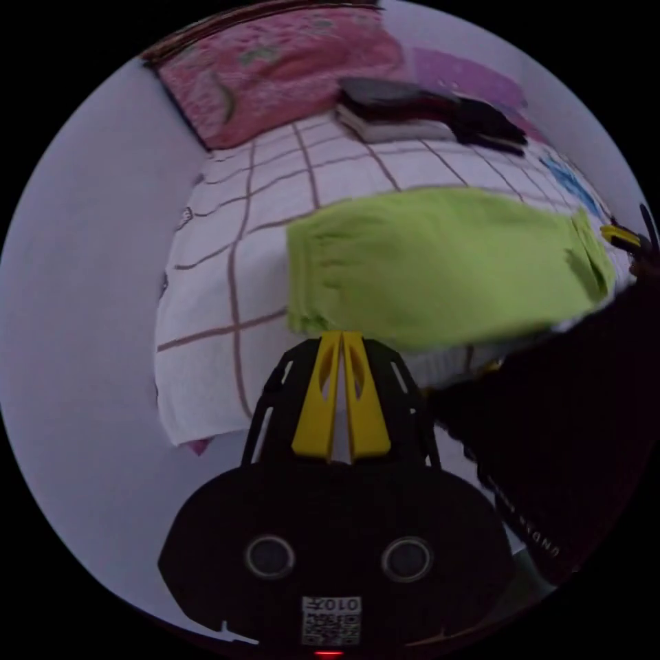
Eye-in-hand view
Q1. depth from camera for the surface at (475, 362)
Measure in centimetres.
A1. 27.5 cm.

Q2. Where along the depth axis is the surface at (422, 236), counting from the camera, in centimetres?
A2. 27.2 cm.

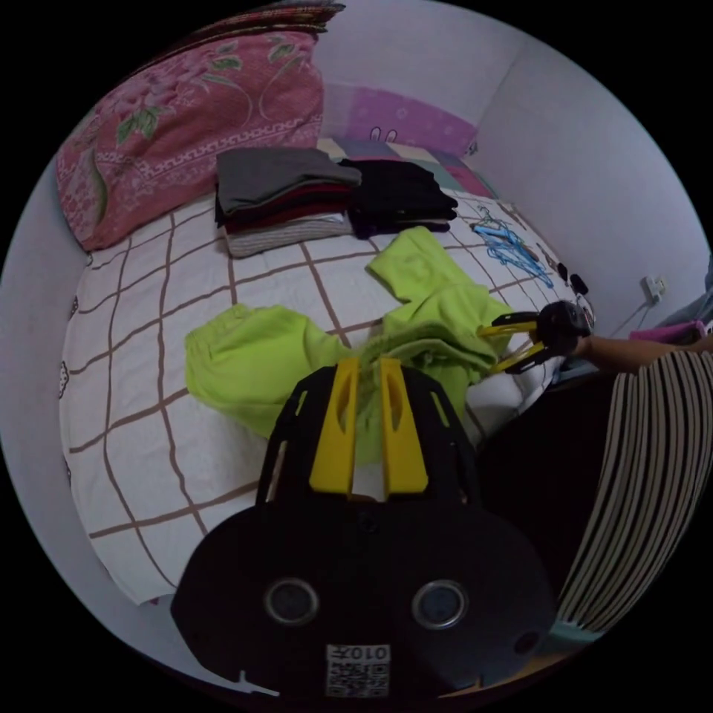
Q3. depth from camera for the surface at (314, 242)
Measure in centimetres.
A3. 46.5 cm.

Q4. Where along the depth axis is the surface at (411, 306), counting from the camera, in centimetres?
A4. 41.6 cm.

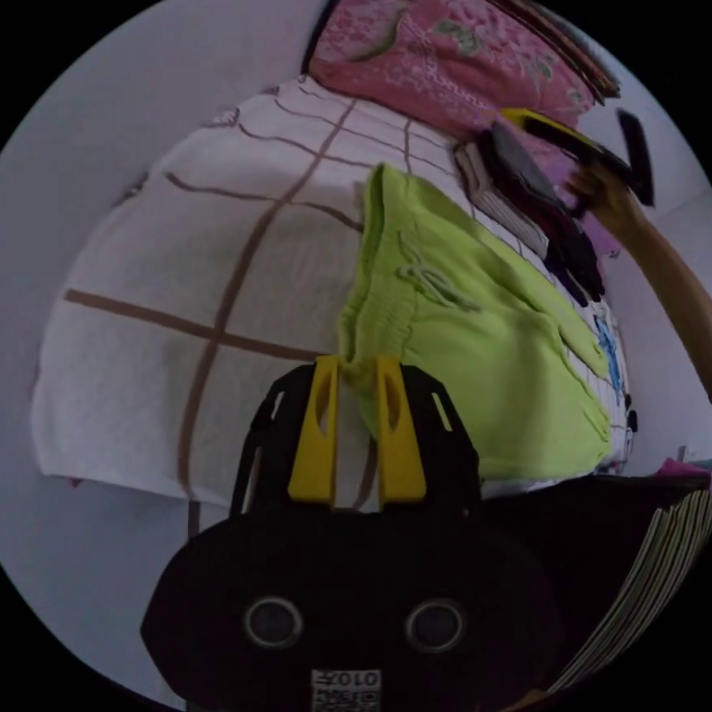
Q5. depth from camera for the surface at (237, 207)
Measure in centimetres.
A5. 23.4 cm.

Q6. Where along the depth axis is the surface at (218, 467), counting from the camera, in centimetres?
A6. 18.4 cm.

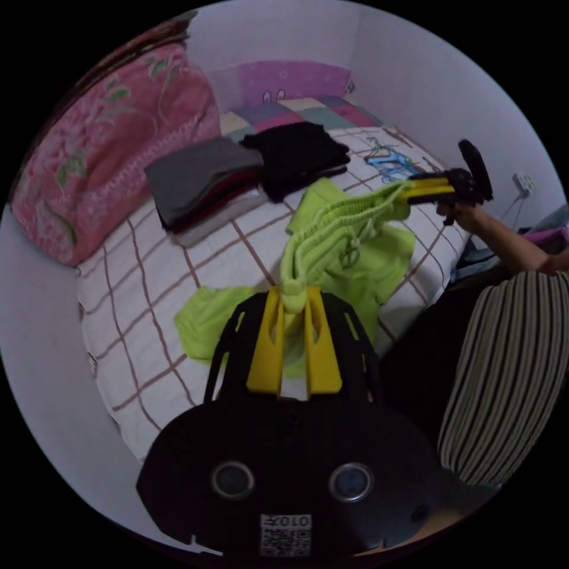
Q7. depth from camera for the surface at (245, 290)
Measure in centimetres.
A7. 40.8 cm.

Q8. Where along the depth axis is the surface at (261, 188), counting from the camera, in centimetres?
A8. 48.8 cm.

